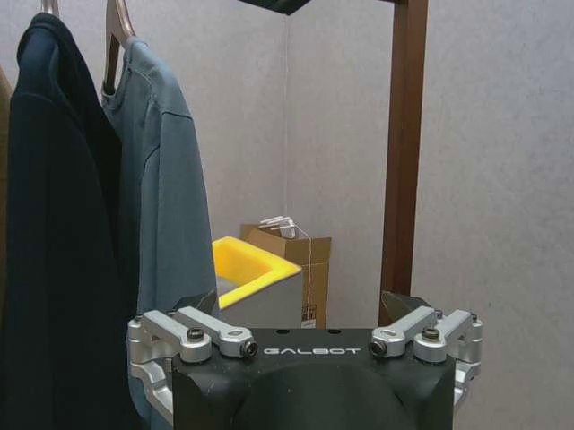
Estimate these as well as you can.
1. i need the depth for point x=195, y=84
(in centimeters) Roughly is fine. Reply in plain English.
The camera is separated from point x=195, y=84 by 204 centimetres.
2. For this image, determine the depth of point x=553, y=356. (in centimeters) Roughly is fine. Reply in plain English.
The depth of point x=553, y=356 is 104 centimetres.
3. distance from camera to point x=517, y=366, in centimeters? Roughly is fine. Reply in plain English.
Point x=517, y=366 appears at a camera distance of 109 centimetres.
4. Distance between point x=469, y=150 and point x=513, y=328 please
(in centimeters) Roughly is fine. Reply in plain English.
Point x=469, y=150 and point x=513, y=328 are 57 centimetres apart.
5. Guess how far point x=469, y=150 is from the lens. (in centimeters) Roughly is fine. Reply in plain English.
The distance between the lens and point x=469, y=150 is 111 centimetres.
6. Is point x=508, y=320 less than 80 centimetres from the camera? True or false?
false
7. Need depth of point x=529, y=339 from the camera. (in centimeters) Roughly is fine. Reply in plain English.
From where the picture was taken, point x=529, y=339 is about 107 centimetres away.
8. does the camera sit more than 60 centimetres from point x=513, y=328
True or false?
true
